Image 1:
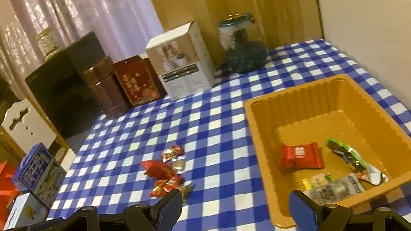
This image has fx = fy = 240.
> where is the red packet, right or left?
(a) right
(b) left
a
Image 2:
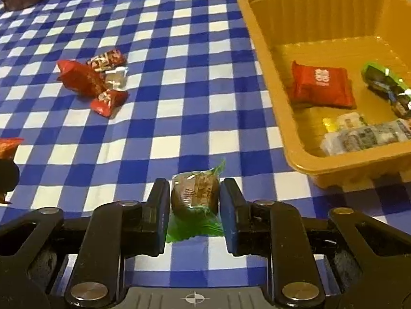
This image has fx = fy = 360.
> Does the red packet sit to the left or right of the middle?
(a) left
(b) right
b
